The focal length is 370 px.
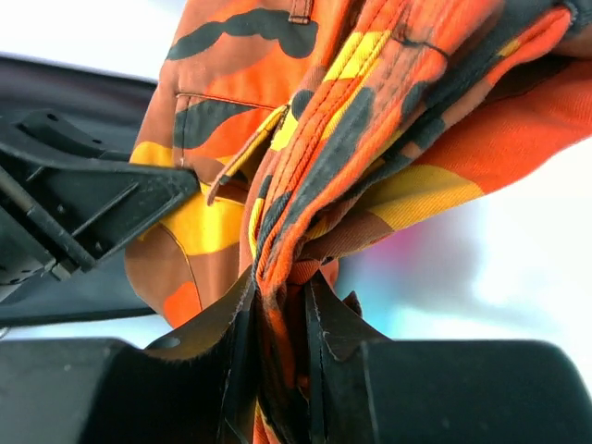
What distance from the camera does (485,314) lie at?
0.34m

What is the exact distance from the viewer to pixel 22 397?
0.03 metres

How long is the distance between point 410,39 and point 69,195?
8.12 inches

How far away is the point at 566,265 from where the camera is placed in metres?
0.30

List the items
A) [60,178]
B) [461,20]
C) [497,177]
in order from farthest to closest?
[60,178], [497,177], [461,20]

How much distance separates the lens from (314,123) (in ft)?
0.34

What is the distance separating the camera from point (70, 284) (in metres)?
0.59

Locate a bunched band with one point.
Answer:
(282, 306)

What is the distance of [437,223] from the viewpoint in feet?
1.33

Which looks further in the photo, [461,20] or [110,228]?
[110,228]

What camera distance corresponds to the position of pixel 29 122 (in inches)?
8.43

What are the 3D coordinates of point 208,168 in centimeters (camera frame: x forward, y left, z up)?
(21.3, 5.2, 3.2)

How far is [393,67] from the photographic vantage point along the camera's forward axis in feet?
0.31

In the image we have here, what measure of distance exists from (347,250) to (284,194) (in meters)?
0.03

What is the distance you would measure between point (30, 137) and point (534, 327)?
0.39m

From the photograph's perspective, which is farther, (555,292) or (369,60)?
(555,292)

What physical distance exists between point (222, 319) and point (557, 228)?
1.087 ft

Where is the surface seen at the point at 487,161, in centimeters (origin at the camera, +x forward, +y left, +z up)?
(12.8, -6.7, 2.2)
